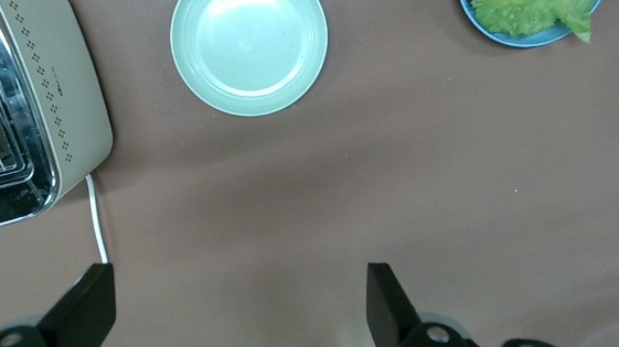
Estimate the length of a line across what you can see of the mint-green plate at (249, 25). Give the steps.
Physical size ≈ 19.8 cm
Opposite edges: (170, 36), (327, 36)
Apparent size = 327 − 170 = 157 px
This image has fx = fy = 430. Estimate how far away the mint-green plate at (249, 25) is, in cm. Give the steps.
Distance from the camera = focal length × physical size / apparent size = 430 × 19.8 / 157 = 54.2 cm
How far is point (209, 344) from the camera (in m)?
0.656
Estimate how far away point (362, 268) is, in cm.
63.4
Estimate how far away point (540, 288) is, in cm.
64.6
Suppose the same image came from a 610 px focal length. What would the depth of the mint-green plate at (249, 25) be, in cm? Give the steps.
Distance from the camera = focal length × physical size / apparent size = 610 × 19.8 / 157 = 76.9 cm
